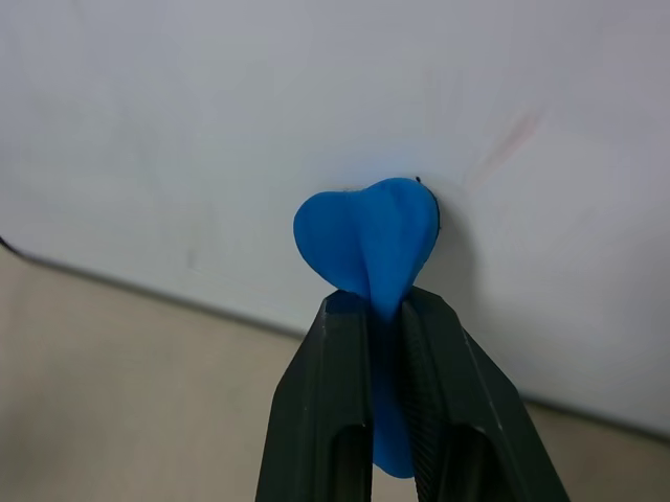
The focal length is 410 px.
depth of the spot at pixel [605, 263]
=> 9.7cm.
Taking depth into account, what's the distance between the spot at pixel [159, 296] and the spot at pixel [253, 317]?
=> 4.6cm.
What's the z-distance of the spot at pixel [407, 429] from the camera?
=> 7.7cm.
Which one is deeper in the image, the spot at pixel [528, 78] or the spot at pixel [91, 293]?
=> The spot at pixel [91, 293].
How far is the spot at pixel [605, 263] away from the spot at pixel [91, 293]?
=> 19.7cm.
